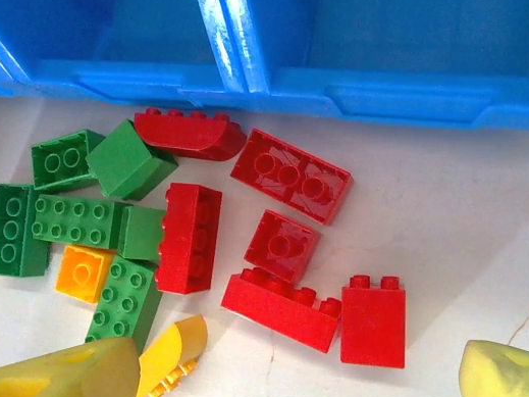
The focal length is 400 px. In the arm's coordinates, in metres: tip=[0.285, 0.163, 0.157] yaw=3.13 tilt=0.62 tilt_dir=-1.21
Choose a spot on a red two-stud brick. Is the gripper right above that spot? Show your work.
Red two-stud brick: pixel (372, 311)
Spot straight below the gripper: (353, 305)
Offset right in the picture: about 0.009 m
Offset up in the picture: about -0.003 m
Picture right, in the arm's axes = (cos(yaw), sin(yaw)) = (cos(3.13), sin(3.13)) = (-1.000, 0.012)
Picture up, in the arm's axes = (-sin(yaw), cos(yaw)) = (-0.012, -1.000)
Move = offset right * picture right + offset up * picture up = 0.009 * (-1.000, 0.012) + (-0.003) * (-0.012, -1.000) = (-0.009, 0.003) m
Goal = tip + move = (0.285, 0.163) + (-0.009, 0.003) = (0.276, 0.166) m
Distance to move = sqrt((-0.009)^2 + 0.003^2) = 0.009 m
Lined up (within 0.02 m)? 0.009 < 0.02, so yes
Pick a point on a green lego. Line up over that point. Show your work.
Green lego: pixel (129, 168)
Spot straight below the gripper: (353, 305)
Offset right in the picture: about -0.136 m
Offset up in the picture: about 0.076 m
Picture right, in the arm's axes = (cos(yaw), sin(yaw)) = (cos(3.13), sin(3.13)) = (-1.000, 0.012)
Picture up, in the arm's axes = (-sin(yaw), cos(yaw)) = (-0.012, -1.000)
Move = offset right * picture right + offset up * picture up = -0.136 * (-1.000, 0.012) + 0.076 * (-0.012, -1.000) = (0.135, -0.078) m
Goal = tip + move = (0.285, 0.163) + (0.135, -0.078) = (0.420, 0.085) m
Distance to move = sqrt(0.135^2 + (-0.078)^2) = 0.156 m
Lined up to begin with (within 0.02 m)? 0.156 >= 0.02, so no
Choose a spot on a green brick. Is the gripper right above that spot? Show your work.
Green brick: pixel (16, 255)
Spot straight below the gripper: (353, 305)
Offset right in the picture: about -0.231 m
Offset up in the picture: about 0.023 m
Picture right, in the arm's axes = (cos(yaw), sin(yaw)) = (cos(3.13), sin(3.13)) = (-1.000, 0.012)
Picture up, in the arm's axes = (-sin(yaw), cos(yaw)) = (-0.012, -1.000)
Move = offset right * picture right + offset up * picture up = -0.231 * (-1.000, 0.012) + 0.023 * (-0.012, -1.000) = (0.231, -0.026) m
Goal = tip + move = (0.285, 0.163) + (0.231, -0.026) = (0.516, 0.137) m
Distance to move = sqrt(0.231^2 + (-0.026)^2) = 0.232 m
Lined up (within 0.02 m)? 0.232 >= 0.02, so no
